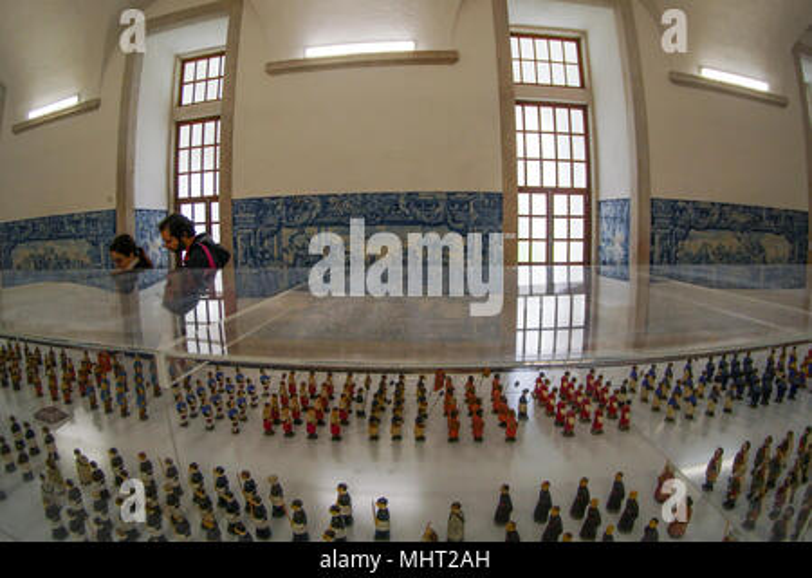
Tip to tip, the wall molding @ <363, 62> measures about 2.32 m.
